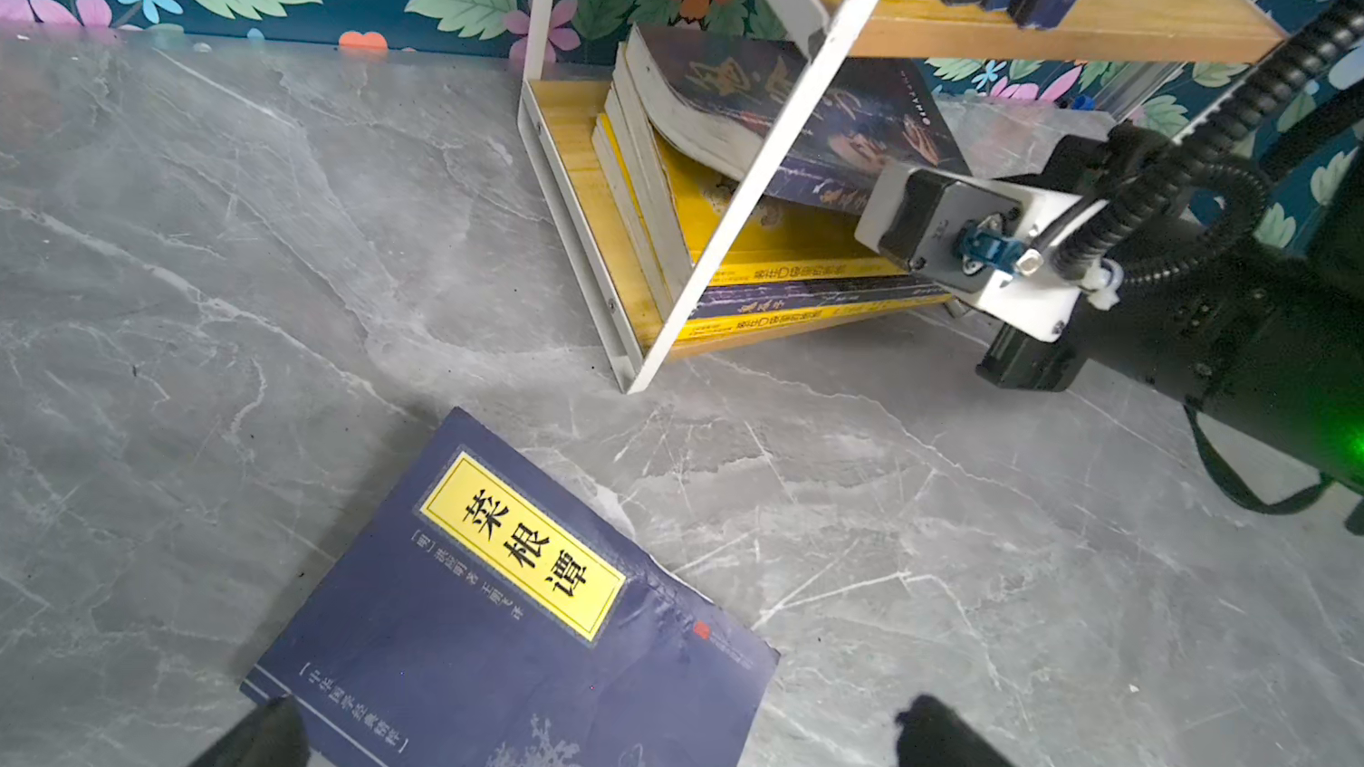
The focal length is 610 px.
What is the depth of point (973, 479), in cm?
37.9
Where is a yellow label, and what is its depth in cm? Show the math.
Pixel: (516, 540)
Edges: (441, 481), (608, 610)
Apparent span = sqrt((608 - 441)^2 + (610 - 481)^2) = 211 px
Physical span ≈ 9.1 cm
Distance from the camera = focal length * physical span / apparent span = 610 * 9.1 / 211 = 26.3 cm
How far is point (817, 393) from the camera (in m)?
0.377
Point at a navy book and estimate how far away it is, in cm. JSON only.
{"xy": [528, 690], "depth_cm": 24.7}
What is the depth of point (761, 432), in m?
0.352
